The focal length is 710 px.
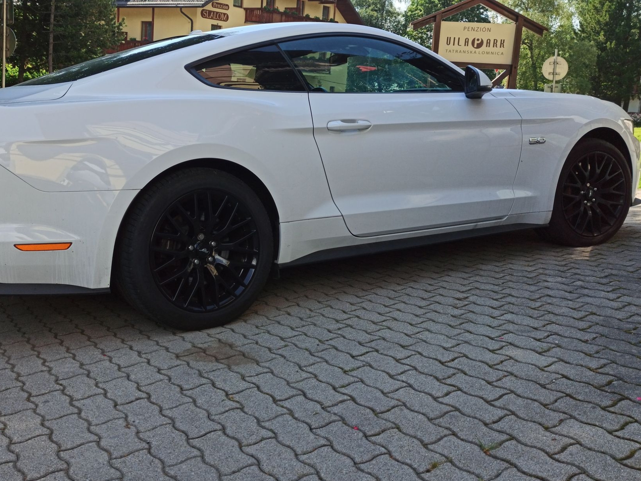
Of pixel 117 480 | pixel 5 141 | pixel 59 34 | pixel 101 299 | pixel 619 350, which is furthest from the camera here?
pixel 59 34

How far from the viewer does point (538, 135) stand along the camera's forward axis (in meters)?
4.78

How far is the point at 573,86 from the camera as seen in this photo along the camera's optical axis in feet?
160

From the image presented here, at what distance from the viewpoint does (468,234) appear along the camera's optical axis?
459 cm

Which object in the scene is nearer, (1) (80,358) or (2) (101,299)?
(1) (80,358)

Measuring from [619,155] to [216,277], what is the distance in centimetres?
328

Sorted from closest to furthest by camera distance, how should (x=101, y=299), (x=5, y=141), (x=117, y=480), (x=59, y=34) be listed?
(x=117, y=480)
(x=5, y=141)
(x=101, y=299)
(x=59, y=34)

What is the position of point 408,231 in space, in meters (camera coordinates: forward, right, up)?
(4.24, 0.51, 0.06)

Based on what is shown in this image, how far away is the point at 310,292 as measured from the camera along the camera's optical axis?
13.9 feet

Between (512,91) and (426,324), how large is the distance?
1957 millimetres

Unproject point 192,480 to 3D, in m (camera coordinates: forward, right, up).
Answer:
(2.23, -0.40, -0.74)

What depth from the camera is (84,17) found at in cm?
2801

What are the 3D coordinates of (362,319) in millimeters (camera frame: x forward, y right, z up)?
(3761, 212, -408)

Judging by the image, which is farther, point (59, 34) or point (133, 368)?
point (59, 34)

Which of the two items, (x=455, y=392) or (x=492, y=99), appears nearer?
(x=455, y=392)

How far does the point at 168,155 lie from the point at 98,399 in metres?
1.12

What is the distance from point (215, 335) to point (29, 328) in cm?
96

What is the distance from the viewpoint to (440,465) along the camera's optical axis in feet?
7.77

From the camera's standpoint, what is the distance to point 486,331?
11.9ft

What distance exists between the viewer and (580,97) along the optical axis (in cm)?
505

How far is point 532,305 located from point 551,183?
1229mm

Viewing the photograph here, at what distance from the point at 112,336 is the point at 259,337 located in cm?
72

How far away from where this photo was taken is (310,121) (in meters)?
3.71
